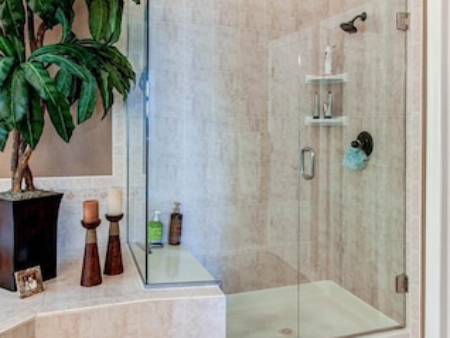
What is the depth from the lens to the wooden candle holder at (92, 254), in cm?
191.8
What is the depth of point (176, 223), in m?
2.561
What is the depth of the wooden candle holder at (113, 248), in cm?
207.4
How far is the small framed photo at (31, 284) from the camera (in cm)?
180.5
